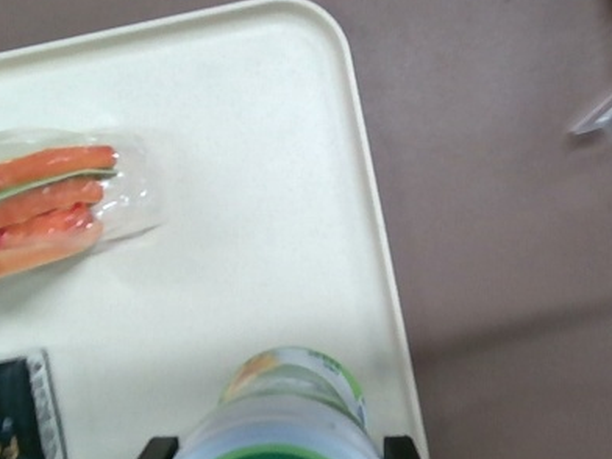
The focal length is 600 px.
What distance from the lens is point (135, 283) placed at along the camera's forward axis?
308mm

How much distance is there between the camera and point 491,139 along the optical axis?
302 millimetres

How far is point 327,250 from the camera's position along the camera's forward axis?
0.996ft

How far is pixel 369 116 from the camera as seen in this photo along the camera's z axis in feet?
1.000

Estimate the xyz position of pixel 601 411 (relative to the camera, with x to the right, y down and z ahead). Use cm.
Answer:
(15.2, 9.4, 30.0)

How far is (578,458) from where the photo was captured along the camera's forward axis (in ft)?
0.987

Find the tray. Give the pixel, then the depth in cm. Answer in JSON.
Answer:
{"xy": [269, 205], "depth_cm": 30.5}

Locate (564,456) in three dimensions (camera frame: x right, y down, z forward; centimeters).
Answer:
(13.4, 11.8, 30.1)

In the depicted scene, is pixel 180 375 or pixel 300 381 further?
pixel 180 375

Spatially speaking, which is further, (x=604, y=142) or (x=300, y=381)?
(x=604, y=142)

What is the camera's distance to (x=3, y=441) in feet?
0.942

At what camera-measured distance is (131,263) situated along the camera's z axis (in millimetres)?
308

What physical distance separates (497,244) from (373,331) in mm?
77

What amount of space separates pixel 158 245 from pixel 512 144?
0.611 ft

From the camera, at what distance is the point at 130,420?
0.309 m

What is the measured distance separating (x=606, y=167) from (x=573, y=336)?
8.7 centimetres
